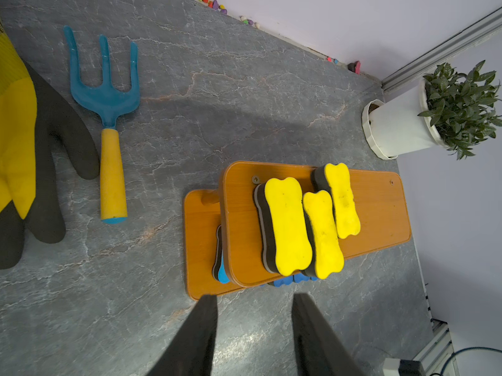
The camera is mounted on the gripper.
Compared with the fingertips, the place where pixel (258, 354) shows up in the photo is lower.
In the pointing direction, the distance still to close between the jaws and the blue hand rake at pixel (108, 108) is 7.9 in.
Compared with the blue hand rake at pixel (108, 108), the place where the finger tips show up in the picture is lower.
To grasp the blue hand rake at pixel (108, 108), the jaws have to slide left.
